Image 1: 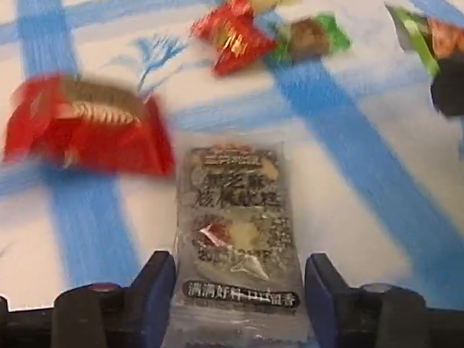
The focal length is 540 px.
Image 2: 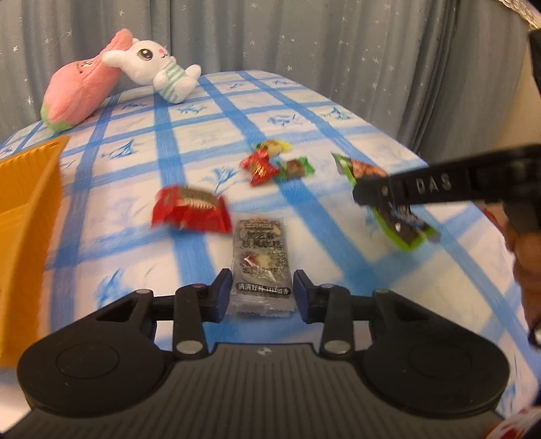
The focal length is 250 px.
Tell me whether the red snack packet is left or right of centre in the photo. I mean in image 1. Left.
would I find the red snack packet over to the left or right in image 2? Left.
